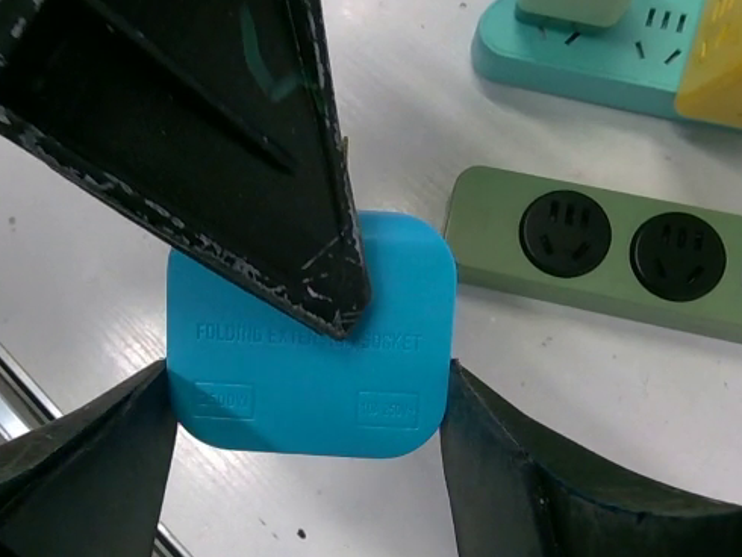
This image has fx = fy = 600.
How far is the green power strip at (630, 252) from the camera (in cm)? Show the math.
Real size ≈ 5.0 cm
Edges: (617, 315), (643, 196)
Apparent size = √((643 - 617)² + (315 - 196)²) = 122 px
Distance = focal length · real size / apparent size = 600 · 5.0 / 122 = 24.6 cm
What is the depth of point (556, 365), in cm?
26.4
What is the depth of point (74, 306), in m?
0.292
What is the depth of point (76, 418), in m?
0.105
